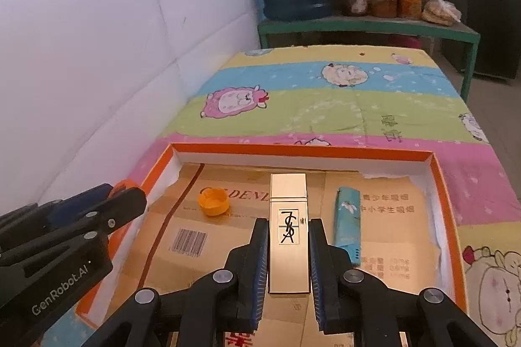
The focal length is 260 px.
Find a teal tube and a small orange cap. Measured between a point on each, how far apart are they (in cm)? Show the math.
Teal tube: at (347, 218), depth ~ 21.2 cm
Small orange cap: at (212, 201), depth ~ 24.4 cm
Gap across the image ~ 12.4 cm
Depth gap = 24.4 - 21.2 = 3.2 cm
Straight-line distance = sqrt(gap across the image**2 + depth gap**2) = sqrt(12.4**2 + 3.2**2) = 12.8 cm
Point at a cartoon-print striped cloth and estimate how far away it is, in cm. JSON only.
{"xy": [337, 107], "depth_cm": 37.3}
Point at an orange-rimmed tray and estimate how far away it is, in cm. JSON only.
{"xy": [304, 150], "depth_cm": 26.5}
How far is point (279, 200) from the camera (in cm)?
12.3
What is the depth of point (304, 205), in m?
0.12
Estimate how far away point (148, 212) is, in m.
0.25
